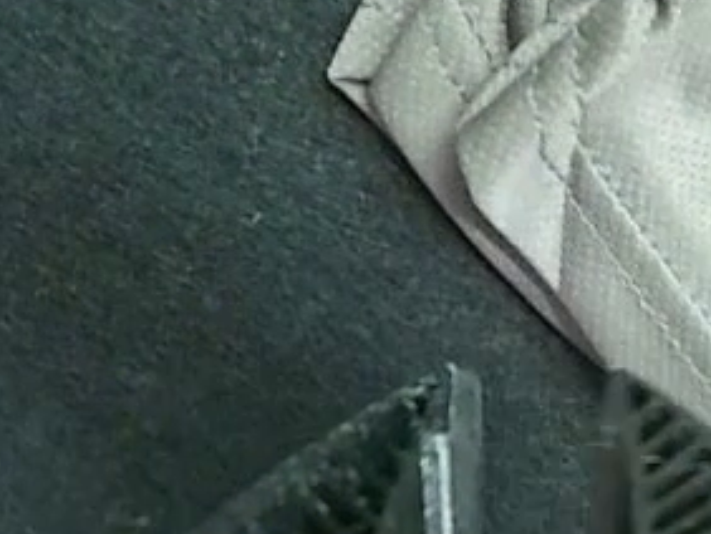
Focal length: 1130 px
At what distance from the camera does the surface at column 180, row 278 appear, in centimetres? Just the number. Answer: 17.7
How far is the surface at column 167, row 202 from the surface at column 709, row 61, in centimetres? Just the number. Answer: 8.0
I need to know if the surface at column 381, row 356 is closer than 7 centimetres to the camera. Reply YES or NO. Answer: NO
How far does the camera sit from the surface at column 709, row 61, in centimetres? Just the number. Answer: 15.0
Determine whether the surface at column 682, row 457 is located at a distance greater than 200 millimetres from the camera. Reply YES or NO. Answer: NO
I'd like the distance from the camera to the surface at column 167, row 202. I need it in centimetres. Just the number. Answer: 17.2
